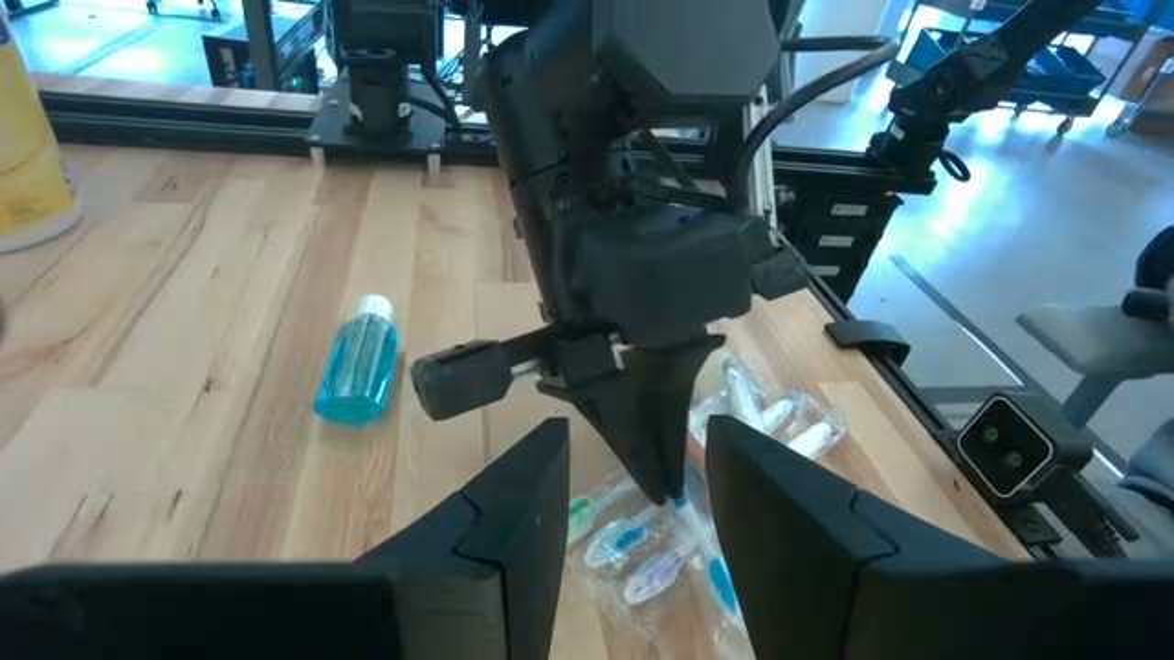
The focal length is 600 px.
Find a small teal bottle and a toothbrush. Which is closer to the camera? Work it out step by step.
Small teal bottle: at (360, 365), depth: about 32.1 cm
Toothbrush: at (617, 539), depth: about 27.6 cm
Depths: 27.6 < 32.1
Closer to the camera: toothbrush
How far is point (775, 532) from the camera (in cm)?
7.7
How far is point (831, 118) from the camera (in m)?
3.613
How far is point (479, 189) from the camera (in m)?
0.559
